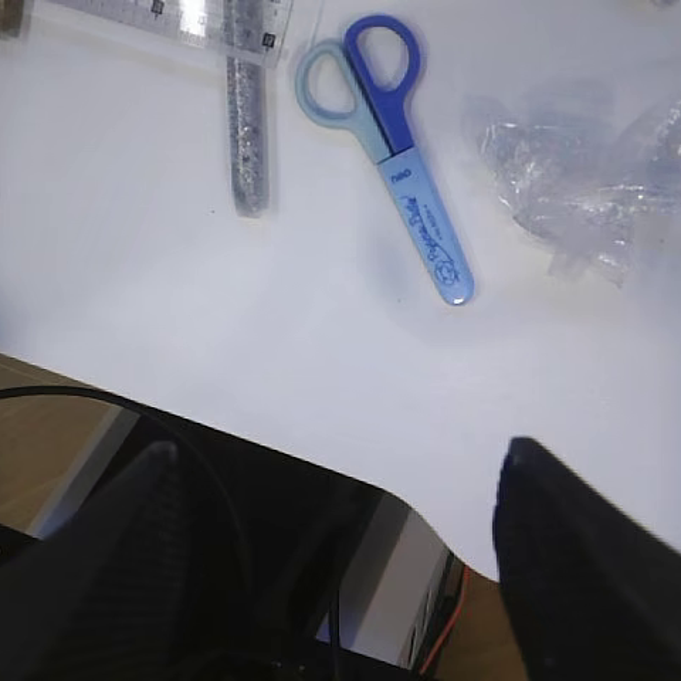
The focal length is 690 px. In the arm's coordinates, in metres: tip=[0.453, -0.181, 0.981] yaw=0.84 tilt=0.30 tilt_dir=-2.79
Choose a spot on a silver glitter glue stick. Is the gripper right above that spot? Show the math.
Silver glitter glue stick: pixel (246, 78)
Where the gripper would land: (442, 255)
Gap right in the picture ≈ -0.085 m
Gap up in the picture ≈ 0.070 m
Picture right, in the arm's axes = (cos(yaw), sin(yaw)) = (cos(0.84), sin(0.84)) = (0.667, 0.745)
Picture up, in the arm's axes = (-sin(yaw), cos(yaw)) = (-0.745, 0.667)
Move = gap right × picture right + gap up × picture up = -0.085 × (0.667, 0.745) + 0.070 × (-0.745, 0.667) = (-0.109, -0.017) m
Goal = tip + move = (0.453, -0.181) + (-0.109, -0.017) = (0.344, -0.198) m
Distance to move = √((-0.109)² + (-0.017)²) = 0.110 m
Lined up (within 0.02 m)? 0.110 ≥ 0.02, so no
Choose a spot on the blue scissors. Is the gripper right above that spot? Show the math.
Blue scissors: pixel (375, 121)
Where the gripper would land: (442, 255)
Gap right in the picture ≈ -0.030 m
Gap up in the picture ≈ 0.053 m
Picture right, in the arm's axes = (cos(yaw), sin(yaw)) = (cos(0.84), sin(0.84)) = (0.667, 0.745)
Picture up, in the arm's axes = (-sin(yaw), cos(yaw)) = (-0.745, 0.667)
Move = gap right × picture right + gap up × picture up = -0.030 × (0.667, 0.745) + 0.053 × (-0.745, 0.667) = (-0.059, 0.013) m
Goal = tip + move = (0.453, -0.181) + (-0.059, 0.013) = (0.394, -0.168) m
Distance to move = √((-0.059)² + 0.013²) = 0.060 m
Lined up (within 0.02 m)? 0.060 ≥ 0.02, so no
